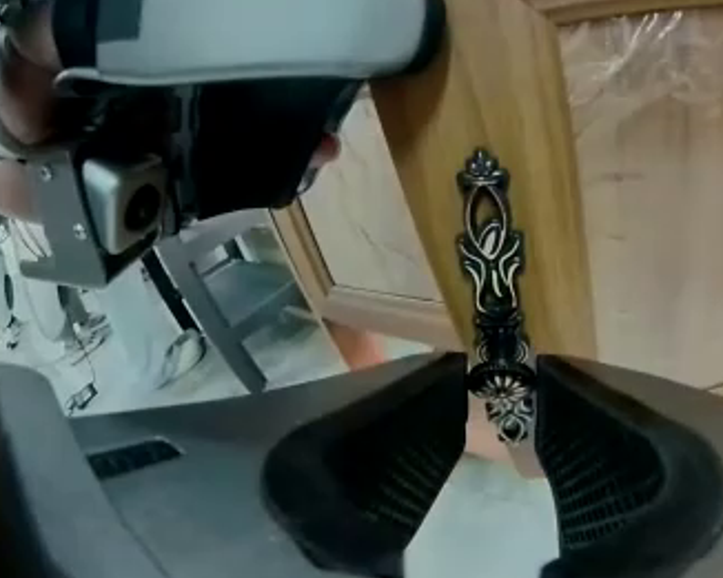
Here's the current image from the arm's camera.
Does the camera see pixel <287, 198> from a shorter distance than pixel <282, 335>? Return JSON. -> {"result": true}
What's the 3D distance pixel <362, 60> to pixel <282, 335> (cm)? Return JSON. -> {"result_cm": 127.0}
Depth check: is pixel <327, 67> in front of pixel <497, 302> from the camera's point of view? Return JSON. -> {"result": true}
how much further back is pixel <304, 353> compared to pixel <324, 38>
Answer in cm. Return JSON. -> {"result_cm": 108.4}
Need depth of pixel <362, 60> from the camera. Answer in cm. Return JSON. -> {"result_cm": 6.2}
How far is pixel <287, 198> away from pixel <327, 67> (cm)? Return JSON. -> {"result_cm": 8.6}
